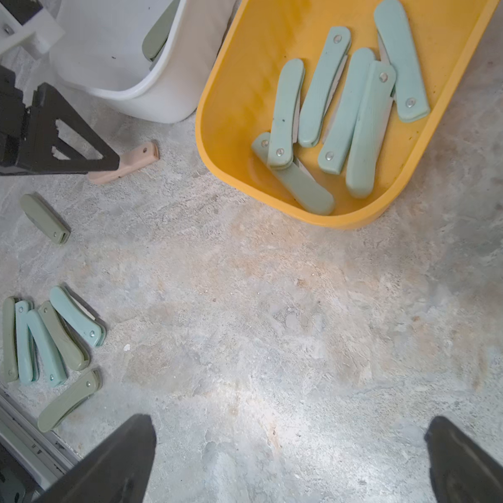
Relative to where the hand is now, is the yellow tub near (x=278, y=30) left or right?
left
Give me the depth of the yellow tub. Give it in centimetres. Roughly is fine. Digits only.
25
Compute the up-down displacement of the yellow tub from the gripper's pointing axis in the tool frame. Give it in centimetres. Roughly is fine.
up 15
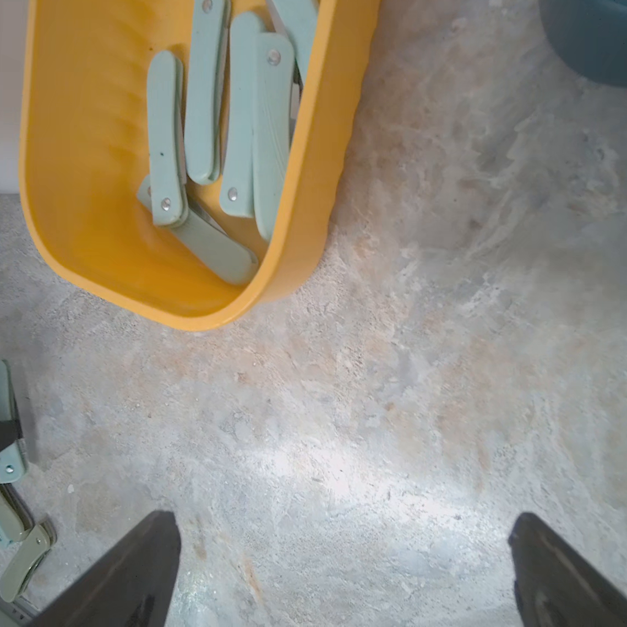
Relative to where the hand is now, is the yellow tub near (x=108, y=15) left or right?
left
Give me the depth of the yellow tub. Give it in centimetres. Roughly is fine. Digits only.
20
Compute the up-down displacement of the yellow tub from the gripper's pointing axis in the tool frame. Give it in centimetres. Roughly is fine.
up 13
